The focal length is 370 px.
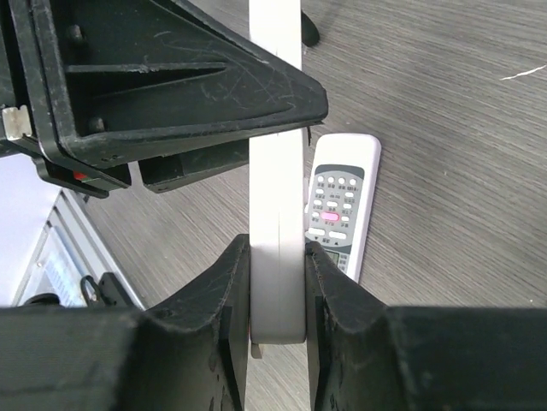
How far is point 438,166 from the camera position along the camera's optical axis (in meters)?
0.261

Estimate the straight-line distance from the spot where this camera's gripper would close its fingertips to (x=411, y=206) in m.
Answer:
0.156

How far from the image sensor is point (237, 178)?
380 millimetres

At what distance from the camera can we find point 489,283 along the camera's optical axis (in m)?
0.231

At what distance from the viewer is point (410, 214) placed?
10.56 inches

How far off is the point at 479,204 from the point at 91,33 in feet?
0.779

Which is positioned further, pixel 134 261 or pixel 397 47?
pixel 134 261

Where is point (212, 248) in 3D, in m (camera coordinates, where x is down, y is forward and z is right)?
(0.045, 0.387, -0.063)

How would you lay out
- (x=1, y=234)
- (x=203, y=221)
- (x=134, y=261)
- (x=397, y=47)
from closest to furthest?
(x=397, y=47) → (x=203, y=221) → (x=134, y=261) → (x=1, y=234)

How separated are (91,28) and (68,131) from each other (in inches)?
1.59

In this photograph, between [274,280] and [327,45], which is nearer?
[274,280]

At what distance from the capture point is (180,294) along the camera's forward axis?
0.092 metres

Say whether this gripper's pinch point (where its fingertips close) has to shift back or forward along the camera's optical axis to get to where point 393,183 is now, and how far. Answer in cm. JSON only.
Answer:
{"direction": "forward", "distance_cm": 13.0}

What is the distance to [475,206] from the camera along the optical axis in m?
0.243

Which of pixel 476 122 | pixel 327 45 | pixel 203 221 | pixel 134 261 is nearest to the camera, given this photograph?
pixel 476 122

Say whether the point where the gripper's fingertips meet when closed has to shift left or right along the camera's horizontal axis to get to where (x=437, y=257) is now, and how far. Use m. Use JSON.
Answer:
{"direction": "right", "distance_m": 0.112}

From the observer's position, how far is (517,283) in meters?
0.222

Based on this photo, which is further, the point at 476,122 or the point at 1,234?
the point at 1,234

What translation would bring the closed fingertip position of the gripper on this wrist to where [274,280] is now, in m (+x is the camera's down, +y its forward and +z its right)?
(0.007, -0.029, -0.002)

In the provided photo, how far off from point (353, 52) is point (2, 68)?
0.275 m

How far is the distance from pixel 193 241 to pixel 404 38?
0.283m

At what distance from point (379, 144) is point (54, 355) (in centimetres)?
27.8

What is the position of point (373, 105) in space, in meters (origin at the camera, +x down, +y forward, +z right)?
(-0.081, 0.299, 0.082)

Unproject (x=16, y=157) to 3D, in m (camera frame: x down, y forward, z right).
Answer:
(-0.070, 0.553, -0.378)

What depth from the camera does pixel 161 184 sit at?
16.5 centimetres

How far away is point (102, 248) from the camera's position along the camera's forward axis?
51.2cm

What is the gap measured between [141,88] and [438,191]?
0.214 meters
